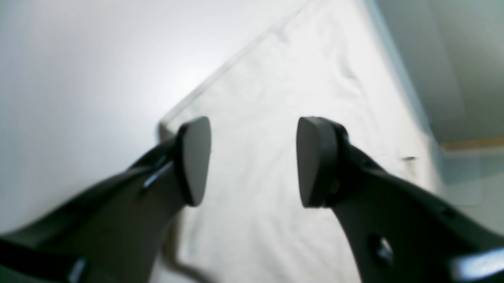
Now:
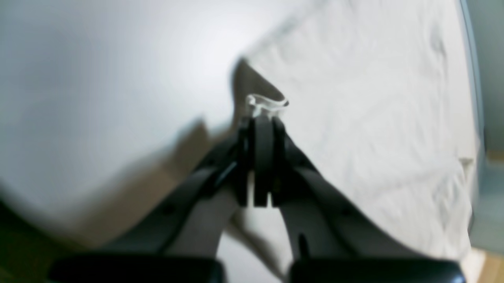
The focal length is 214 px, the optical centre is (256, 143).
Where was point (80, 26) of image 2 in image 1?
[11, 128]
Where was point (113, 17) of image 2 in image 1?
[37, 115]
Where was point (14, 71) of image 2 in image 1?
out of view
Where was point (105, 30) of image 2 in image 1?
[31, 126]
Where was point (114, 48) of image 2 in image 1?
[40, 138]
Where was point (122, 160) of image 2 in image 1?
hidden
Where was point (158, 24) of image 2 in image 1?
[76, 112]
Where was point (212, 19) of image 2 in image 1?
[123, 97]
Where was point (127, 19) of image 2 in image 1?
[49, 114]
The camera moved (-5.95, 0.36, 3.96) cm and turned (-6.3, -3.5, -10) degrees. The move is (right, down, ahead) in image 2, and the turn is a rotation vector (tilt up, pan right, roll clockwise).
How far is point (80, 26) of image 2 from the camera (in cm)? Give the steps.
In image 1: (11, 128)
Lens distortion: too large to triangulate
Depth ≈ 9.7 cm
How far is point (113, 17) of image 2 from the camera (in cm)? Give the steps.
In image 1: (37, 115)
Lens distortion: small
Without the rotation = (37, 115) rotated by (6.3, 3.5, 10) degrees = (66, 57)
Shift in x = 66 - 113 = -47 px
Pixels from centre = 66 - 256 = -190 px
Depth = (focal length · move right - pixels from centre · move ahead) / shift = (214 · (-5.95) - (-190) · 3.96) / (-47) = (-1273.3 - (-752.4)) / (-47) = -520.9 / (-47) = 11.1 cm
